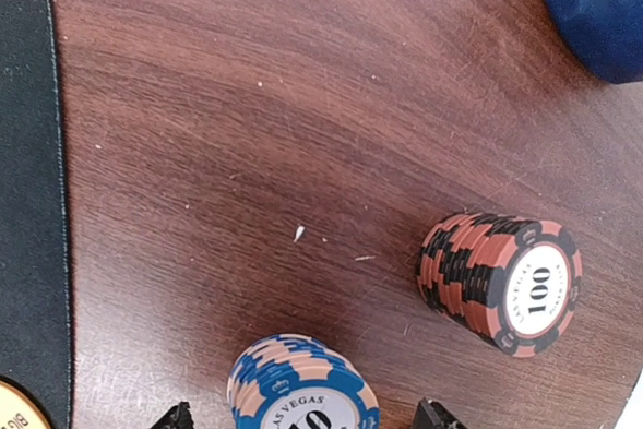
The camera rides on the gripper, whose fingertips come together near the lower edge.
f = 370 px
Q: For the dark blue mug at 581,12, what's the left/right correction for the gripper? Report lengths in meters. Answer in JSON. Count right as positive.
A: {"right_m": 0.116}
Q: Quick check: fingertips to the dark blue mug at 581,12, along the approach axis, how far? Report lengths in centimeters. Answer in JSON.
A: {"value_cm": 7.1}
